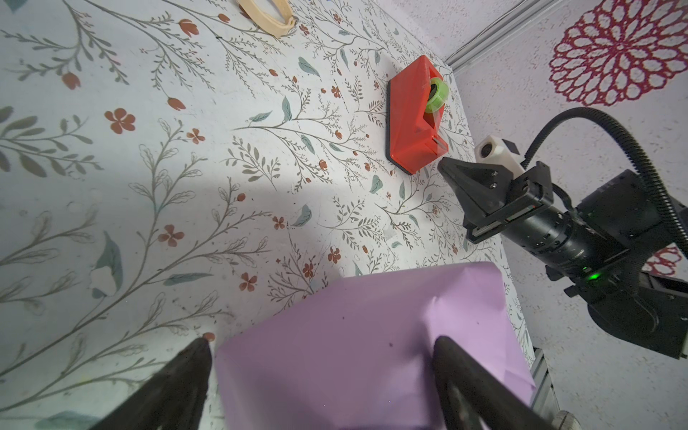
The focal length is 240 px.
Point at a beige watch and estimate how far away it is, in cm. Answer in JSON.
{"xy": [278, 29], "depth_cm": 26.0}
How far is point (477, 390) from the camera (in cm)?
6.8
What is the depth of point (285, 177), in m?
0.23
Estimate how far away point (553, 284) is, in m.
0.56
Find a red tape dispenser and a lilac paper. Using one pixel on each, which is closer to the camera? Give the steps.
Red tape dispenser: at (416, 90), depth ≈ 35.0 cm
Lilac paper: at (364, 360), depth ≈ 8.9 cm
Compare the depths: 8.9 < 35.0
Closer to the camera: lilac paper
